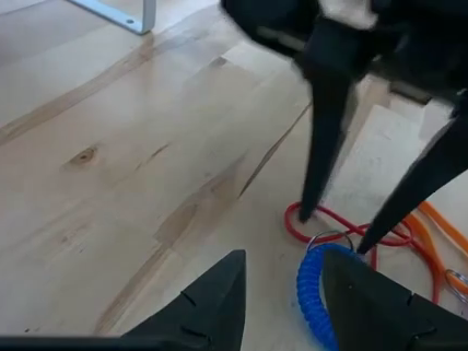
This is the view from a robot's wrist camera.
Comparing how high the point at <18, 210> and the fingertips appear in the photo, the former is higher.
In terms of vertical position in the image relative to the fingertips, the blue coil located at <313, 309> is further down.
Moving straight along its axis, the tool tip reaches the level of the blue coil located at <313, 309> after 4 centimetres.
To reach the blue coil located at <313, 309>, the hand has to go right.
